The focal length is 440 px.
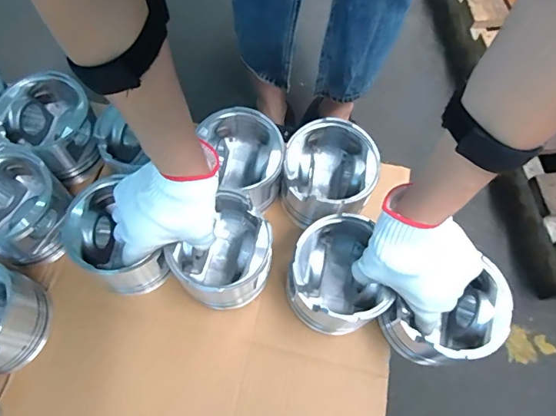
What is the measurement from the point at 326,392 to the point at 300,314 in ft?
0.297

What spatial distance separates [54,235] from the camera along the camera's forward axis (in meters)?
0.493

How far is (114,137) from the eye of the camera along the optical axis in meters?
0.509

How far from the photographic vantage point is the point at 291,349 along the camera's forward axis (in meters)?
0.508

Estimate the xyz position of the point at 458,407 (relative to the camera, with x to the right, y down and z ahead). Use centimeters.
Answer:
(30.4, 33.7, 75.1)

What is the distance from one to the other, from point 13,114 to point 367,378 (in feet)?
1.686

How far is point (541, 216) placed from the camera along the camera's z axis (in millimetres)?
791

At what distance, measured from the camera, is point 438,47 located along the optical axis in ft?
3.515

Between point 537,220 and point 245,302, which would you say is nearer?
point 245,302

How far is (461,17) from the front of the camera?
99.4cm

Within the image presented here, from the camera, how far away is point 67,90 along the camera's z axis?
1.840 feet

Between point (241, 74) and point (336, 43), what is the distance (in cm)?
40.7

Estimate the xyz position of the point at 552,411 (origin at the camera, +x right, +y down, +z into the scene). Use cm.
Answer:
(47.4, 35.1, 77.6)

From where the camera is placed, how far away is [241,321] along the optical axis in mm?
510

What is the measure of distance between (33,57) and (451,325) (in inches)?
63.22

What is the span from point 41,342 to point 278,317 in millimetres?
266

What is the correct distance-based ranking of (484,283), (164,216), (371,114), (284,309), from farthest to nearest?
(371,114), (284,309), (484,283), (164,216)

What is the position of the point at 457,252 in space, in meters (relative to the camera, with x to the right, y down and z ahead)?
(0.167, 0.041, 0.412)

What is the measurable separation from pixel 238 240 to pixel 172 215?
11.9 centimetres

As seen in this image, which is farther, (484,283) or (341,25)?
(341,25)

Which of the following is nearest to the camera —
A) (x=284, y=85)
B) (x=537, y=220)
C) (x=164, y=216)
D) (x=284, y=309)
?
(x=164, y=216)

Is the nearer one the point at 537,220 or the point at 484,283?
the point at 484,283

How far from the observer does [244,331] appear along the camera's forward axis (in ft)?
1.660
